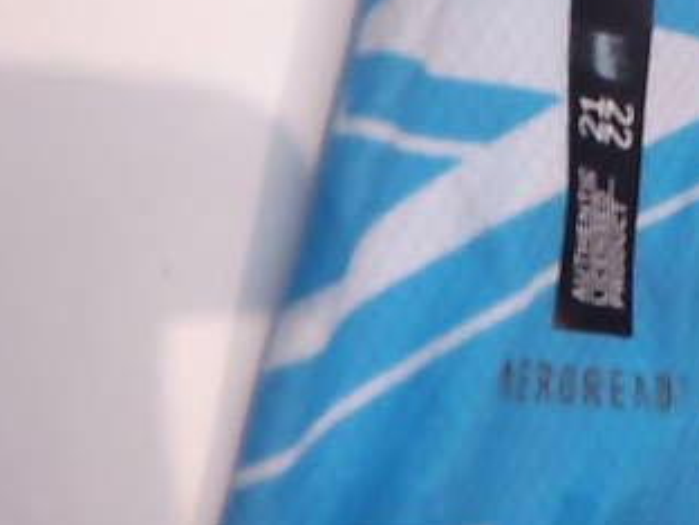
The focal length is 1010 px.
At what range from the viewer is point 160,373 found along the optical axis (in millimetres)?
114

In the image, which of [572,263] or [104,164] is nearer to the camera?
[104,164]

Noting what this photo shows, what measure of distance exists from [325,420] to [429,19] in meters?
0.049

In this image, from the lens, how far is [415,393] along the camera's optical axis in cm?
12.4

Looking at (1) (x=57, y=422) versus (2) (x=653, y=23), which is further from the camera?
(2) (x=653, y=23)

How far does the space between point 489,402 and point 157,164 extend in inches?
1.97

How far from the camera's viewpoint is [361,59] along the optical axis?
0.120 meters

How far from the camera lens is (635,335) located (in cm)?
14.2

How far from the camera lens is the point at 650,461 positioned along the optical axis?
142 millimetres

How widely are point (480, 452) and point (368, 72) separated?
4.9 centimetres

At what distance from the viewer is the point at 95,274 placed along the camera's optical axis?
0.366 ft

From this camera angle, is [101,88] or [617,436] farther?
[617,436]

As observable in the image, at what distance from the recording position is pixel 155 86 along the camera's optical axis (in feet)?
0.377

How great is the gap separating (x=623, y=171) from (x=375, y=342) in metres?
0.047

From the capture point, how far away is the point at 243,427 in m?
0.118

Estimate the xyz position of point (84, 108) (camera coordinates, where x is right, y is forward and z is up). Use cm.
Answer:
(-2.8, 11.2, 1.6)

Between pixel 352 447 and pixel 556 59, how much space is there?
59 mm

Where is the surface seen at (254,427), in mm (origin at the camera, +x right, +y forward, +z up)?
(-11, 117, -19)

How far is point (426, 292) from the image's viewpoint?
12.6cm

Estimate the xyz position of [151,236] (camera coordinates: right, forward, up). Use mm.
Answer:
(-21, 114, 3)

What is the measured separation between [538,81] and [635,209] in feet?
0.078
